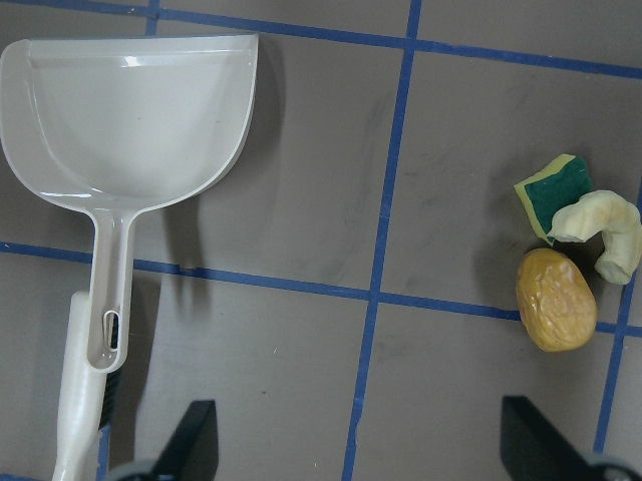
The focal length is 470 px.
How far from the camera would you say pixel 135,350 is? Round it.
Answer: 45 cm
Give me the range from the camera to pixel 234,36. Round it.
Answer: 42 cm
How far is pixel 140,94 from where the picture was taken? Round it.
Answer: 44 cm
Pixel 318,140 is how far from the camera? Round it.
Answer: 44 cm
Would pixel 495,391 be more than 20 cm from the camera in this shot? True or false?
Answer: true
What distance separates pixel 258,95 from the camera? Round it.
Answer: 43 cm
